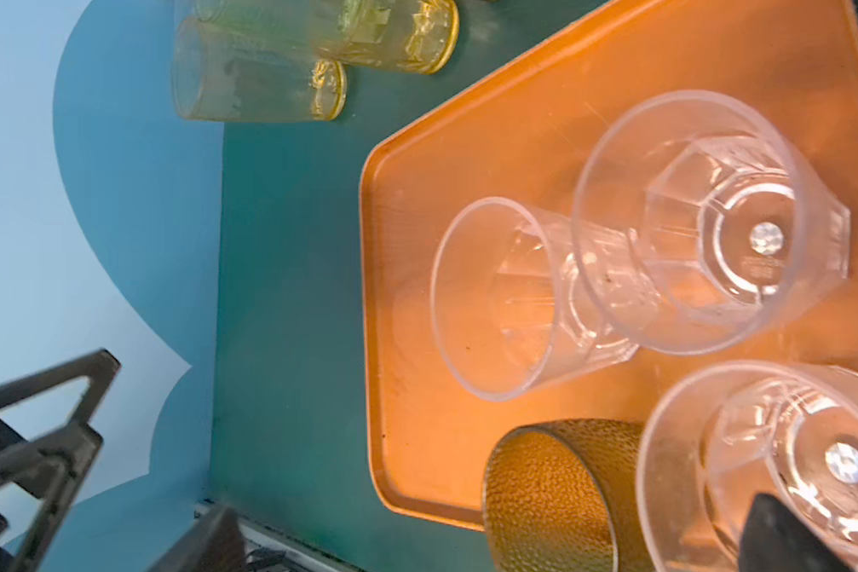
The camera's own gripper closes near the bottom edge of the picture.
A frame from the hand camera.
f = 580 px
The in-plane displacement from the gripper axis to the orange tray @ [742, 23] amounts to 13.0 centimetres to the right and 3.5 centimetres up.
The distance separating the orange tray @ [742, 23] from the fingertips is 25.9 centimetres.
